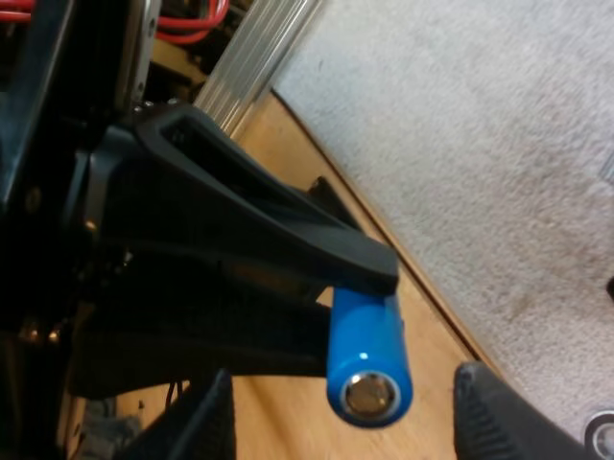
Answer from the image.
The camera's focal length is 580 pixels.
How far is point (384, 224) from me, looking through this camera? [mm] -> about 423mm
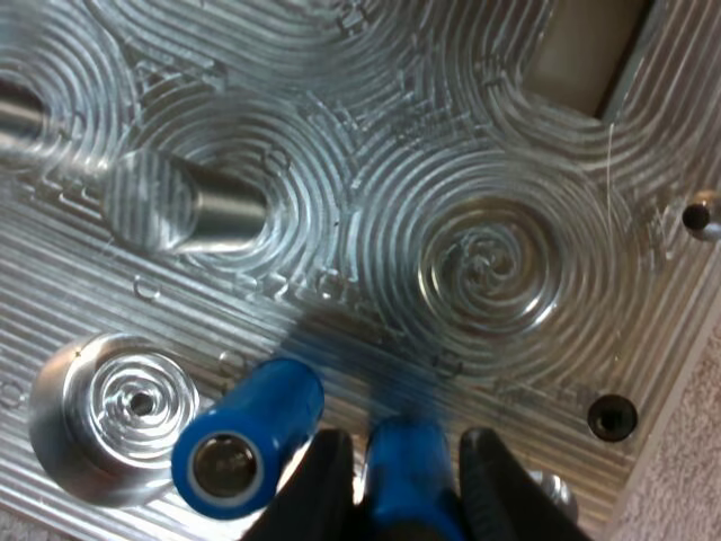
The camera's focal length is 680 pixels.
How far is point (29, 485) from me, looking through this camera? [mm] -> about 157mm
